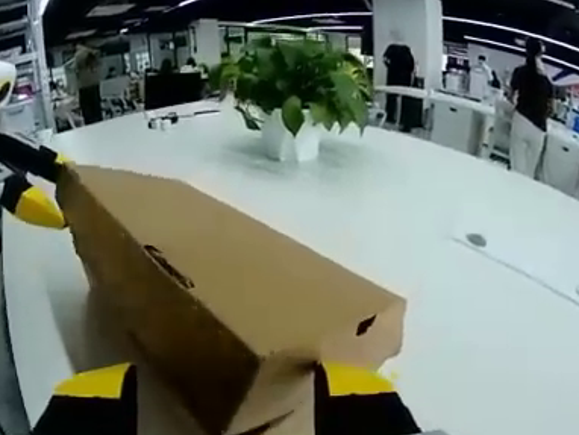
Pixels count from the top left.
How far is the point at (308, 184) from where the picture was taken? It's 62.9 cm away.
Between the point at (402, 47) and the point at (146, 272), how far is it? 542.3 cm or so.
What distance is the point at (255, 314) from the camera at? Close to 11.2 cm.
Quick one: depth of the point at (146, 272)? Roughly 13.0 cm from the viewpoint.
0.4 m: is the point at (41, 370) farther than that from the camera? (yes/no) no
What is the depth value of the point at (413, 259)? It's about 41.3 cm away.
